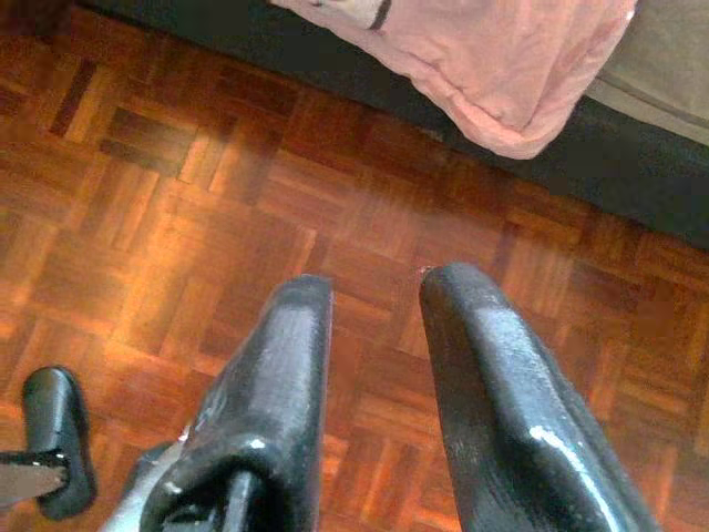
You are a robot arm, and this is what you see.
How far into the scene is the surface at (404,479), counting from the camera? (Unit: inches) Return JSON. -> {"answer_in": 27.1}
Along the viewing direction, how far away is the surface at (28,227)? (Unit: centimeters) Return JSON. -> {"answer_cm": 65.1}
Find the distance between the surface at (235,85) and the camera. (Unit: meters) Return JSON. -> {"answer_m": 0.711}
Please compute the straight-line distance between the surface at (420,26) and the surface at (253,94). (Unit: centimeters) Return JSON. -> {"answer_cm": 34.2}
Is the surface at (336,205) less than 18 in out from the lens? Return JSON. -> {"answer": false}
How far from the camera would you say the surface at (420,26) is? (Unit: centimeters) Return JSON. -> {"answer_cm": 46.5}
